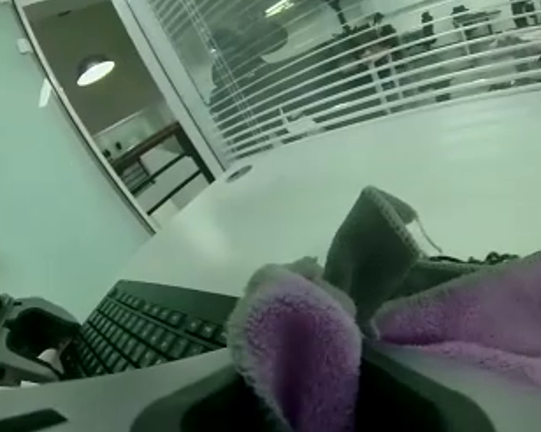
Find the distance between the spot at pixel (204, 371) and the camera.
Around 7.8 cm.
Please compare the spot at pixel (353, 7) and the spot at pixel (273, 359) and say which is nearer to the camera.
The spot at pixel (273, 359) is closest.
Compute the depth of the spot at pixel (81, 281) in camera coordinates.
119.7 cm, roughly.
